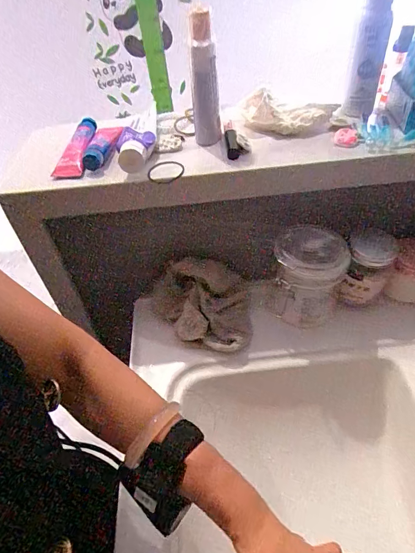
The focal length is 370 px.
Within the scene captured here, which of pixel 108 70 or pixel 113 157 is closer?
pixel 113 157

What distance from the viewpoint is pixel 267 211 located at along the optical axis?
47.0 cm

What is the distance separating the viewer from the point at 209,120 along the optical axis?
478 millimetres

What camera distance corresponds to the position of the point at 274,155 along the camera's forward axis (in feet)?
1.446

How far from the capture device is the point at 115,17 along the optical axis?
137.6cm

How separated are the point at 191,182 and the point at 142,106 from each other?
49.68 inches

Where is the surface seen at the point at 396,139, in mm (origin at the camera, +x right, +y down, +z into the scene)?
(226, -163, 448)

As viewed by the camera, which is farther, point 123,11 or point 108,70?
point 108,70

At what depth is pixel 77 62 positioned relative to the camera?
1480 millimetres

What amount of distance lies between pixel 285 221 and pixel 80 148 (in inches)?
10.87

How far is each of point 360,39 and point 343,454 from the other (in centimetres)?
54.0

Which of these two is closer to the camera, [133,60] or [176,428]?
[176,428]

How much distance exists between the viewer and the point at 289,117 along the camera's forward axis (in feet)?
1.551

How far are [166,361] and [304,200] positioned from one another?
28.5 cm

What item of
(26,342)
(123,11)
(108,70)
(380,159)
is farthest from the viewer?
(108,70)

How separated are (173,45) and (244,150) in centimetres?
121.3

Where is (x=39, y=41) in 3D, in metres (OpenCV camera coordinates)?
(-0.652, -0.912, 1.453)

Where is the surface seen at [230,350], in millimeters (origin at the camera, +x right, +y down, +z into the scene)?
(31, 99, 503)

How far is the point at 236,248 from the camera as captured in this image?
50.4 cm

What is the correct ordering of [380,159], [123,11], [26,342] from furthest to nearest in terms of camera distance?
[123,11]
[380,159]
[26,342]

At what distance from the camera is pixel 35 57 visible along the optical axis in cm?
146.9

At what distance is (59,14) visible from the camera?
1403 mm

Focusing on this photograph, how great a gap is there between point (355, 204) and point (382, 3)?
0.702 ft
